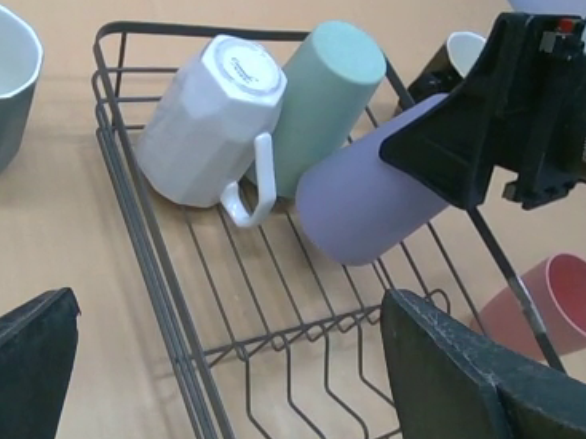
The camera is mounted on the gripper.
At its longest, the white mug at [219, 110] measures roughly 12.5 cm.
The width across the white mug at [219, 110] works out to 8.1 cm.
In camera coordinates, the lavender tumbler at [361, 206] has a depth of 40.7 cm.
The green tumbler at [336, 71] is at a depth of 41.8 cm.
Along the camera's viewing axis, the white mug at [219, 110] is 39.5 cm out.
